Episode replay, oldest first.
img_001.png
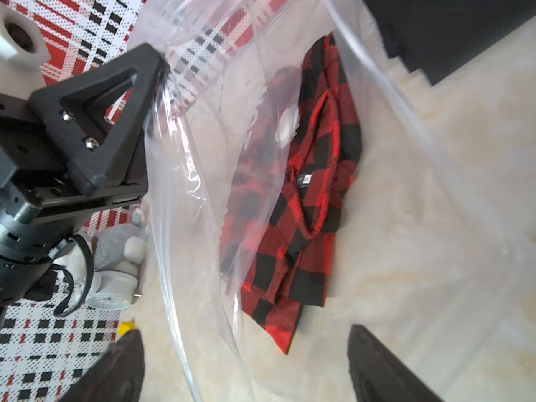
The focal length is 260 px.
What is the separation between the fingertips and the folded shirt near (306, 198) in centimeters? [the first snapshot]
about 21.8 cm
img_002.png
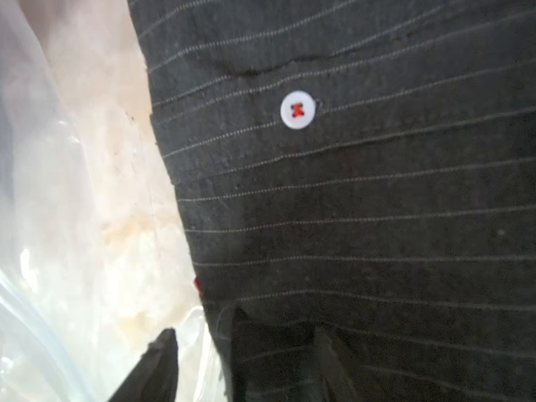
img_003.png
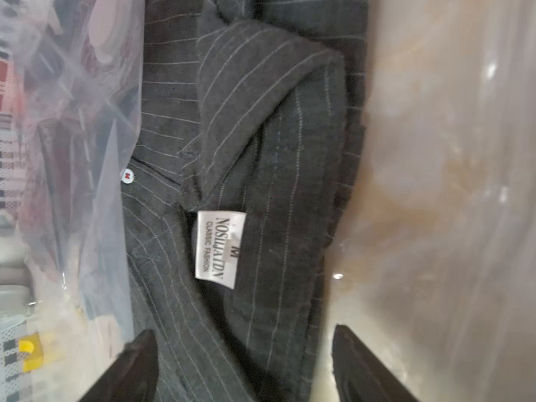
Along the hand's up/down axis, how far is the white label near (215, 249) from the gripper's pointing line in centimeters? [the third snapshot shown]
up by 0.5 cm
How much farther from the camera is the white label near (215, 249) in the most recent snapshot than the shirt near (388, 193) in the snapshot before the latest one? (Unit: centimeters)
4.4 cm
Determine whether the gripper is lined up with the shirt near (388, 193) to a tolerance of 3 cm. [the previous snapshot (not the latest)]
no
